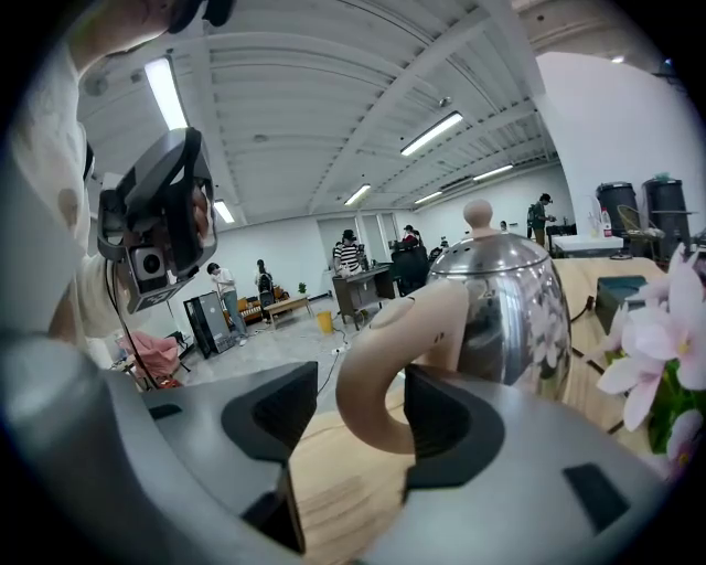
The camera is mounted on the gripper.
Seen from the camera, the spot at pixel x=278, y=344 lies at a depth of 248 cm.
Taking depth into account, the spot at pixel x=341, y=338 and the spot at pixel x=230, y=358 are 190 cm apart.
Of the two, the spot at pixel x=230, y=358 and the spot at pixel x=297, y=217, the farther is the spot at pixel x=297, y=217.
Looking through the camera, the spot at pixel x=341, y=338 is about 232 cm away.
Of the spot at pixel x=445, y=235 and the spot at pixel x=245, y=238, the shallower in depth is the spot at pixel x=245, y=238.
The range from the camera to the spot at pixel x=314, y=316 is 360 cm.
As the crow flies, the spot at pixel x=297, y=217 to the spot at pixel x=314, y=316 is 327 cm.
